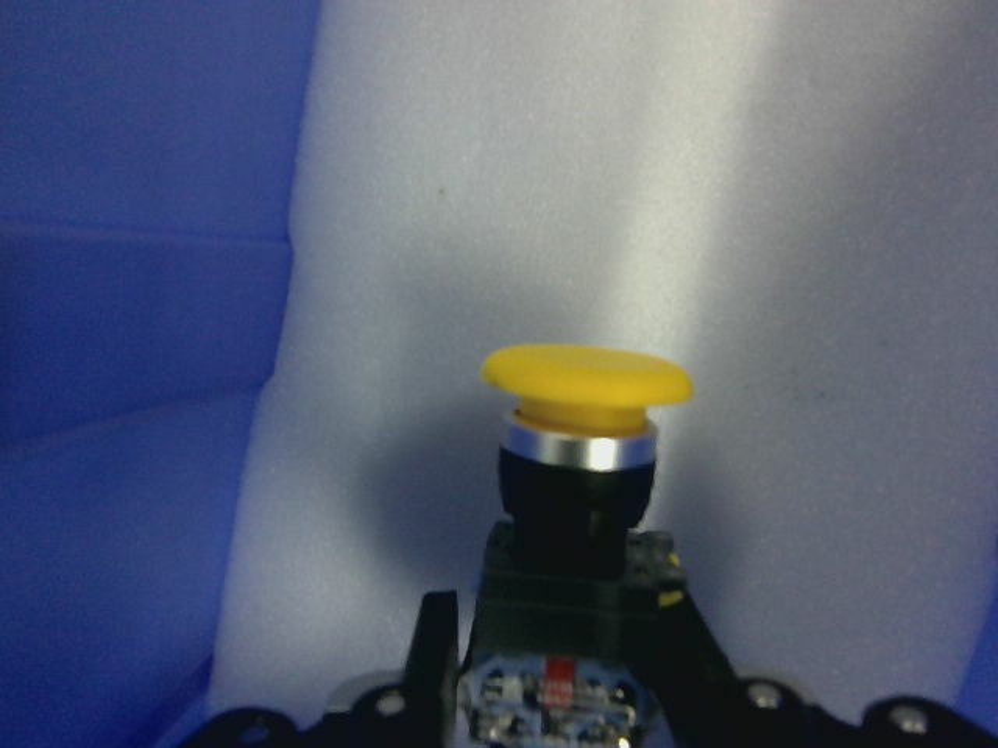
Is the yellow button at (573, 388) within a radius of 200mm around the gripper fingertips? Yes.
